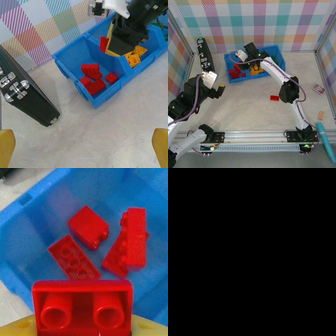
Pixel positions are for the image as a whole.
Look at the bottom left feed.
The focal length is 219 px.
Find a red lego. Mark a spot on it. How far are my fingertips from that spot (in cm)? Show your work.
Where the fingertips would meet: pixel (84, 327), depth ~ 9.3 cm
Red lego: pixel (82, 305), depth ~ 7.9 cm
Forward = object depth - fingertip depth = 7.9 - 9.3 = -1.4 cm
Right of the fingertips ~ -0.1 cm
Down from the fingertips ~ -1.3 cm
Straight-line distance = sqrt(forward**2 + right**2 + down**2) = sqrt((-1.4)**2 + (-0.1)**2 + (-1.3)**2) = 1.9 cm
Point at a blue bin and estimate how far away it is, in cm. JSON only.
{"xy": [5, 244], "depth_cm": 20.1}
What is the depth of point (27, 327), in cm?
7.7
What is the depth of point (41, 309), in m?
0.075
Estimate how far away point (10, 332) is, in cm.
7.4
